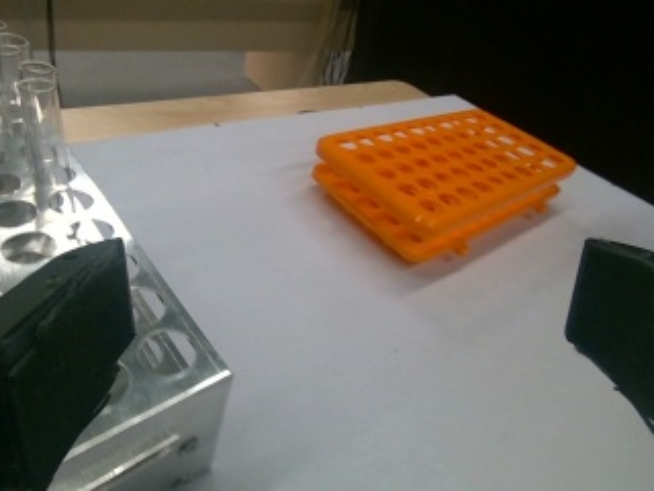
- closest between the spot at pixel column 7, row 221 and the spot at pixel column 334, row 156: the spot at pixel column 7, row 221
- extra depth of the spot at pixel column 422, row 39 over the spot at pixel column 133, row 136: 104 centimetres
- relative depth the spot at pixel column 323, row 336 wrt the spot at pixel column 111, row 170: -7 centimetres
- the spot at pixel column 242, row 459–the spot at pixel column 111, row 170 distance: 25 centimetres
